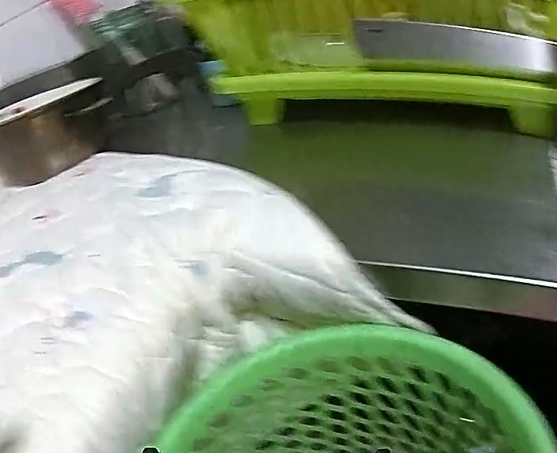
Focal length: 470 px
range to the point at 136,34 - 25.5 inches
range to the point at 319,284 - 12.7 inches
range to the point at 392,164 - 16.2 inches
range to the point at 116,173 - 19.6 inches
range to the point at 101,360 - 10.5 inches
